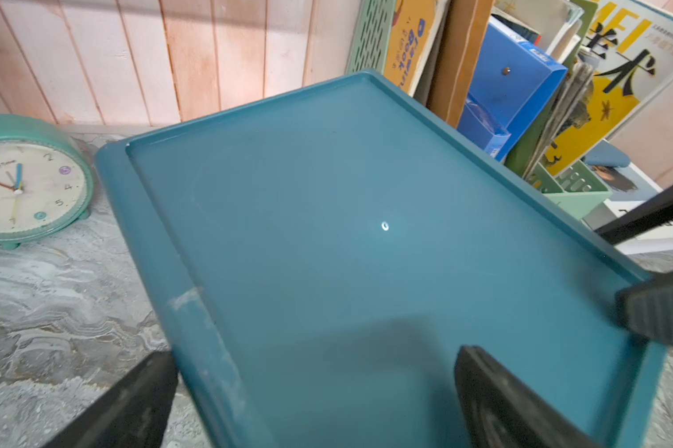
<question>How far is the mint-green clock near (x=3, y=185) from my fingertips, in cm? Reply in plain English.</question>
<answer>The distance separating the mint-green clock near (x=3, y=185) from the fingertips is 35.4 cm.</answer>
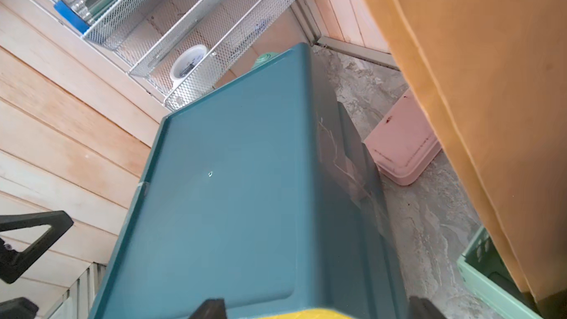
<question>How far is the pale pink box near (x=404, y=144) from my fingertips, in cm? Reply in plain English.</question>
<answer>The distance separating the pale pink box near (x=404, y=144) from the fingertips is 31.2 cm.</answer>
